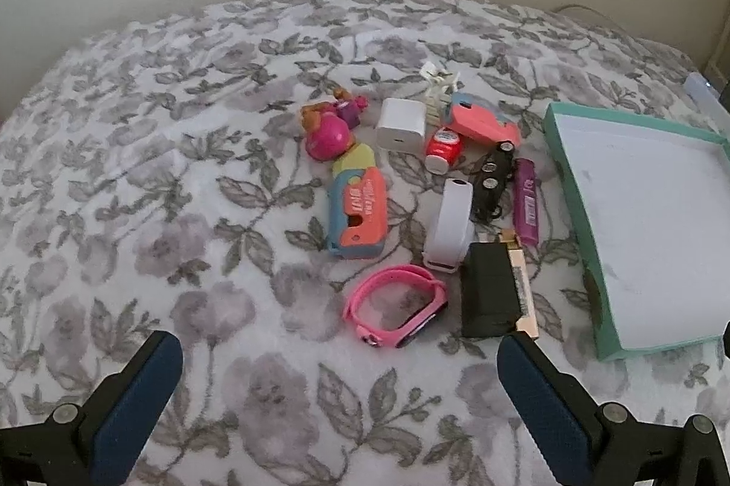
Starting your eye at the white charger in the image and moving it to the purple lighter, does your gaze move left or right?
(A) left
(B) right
B

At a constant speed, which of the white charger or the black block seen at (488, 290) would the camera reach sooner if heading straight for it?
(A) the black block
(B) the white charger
A

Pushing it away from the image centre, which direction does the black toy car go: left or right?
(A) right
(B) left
A

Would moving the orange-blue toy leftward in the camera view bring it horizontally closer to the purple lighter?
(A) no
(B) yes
A

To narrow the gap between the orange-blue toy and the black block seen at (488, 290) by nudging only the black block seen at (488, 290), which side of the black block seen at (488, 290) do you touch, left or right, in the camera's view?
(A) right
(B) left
A

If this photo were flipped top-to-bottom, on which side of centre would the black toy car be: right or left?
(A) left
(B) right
B

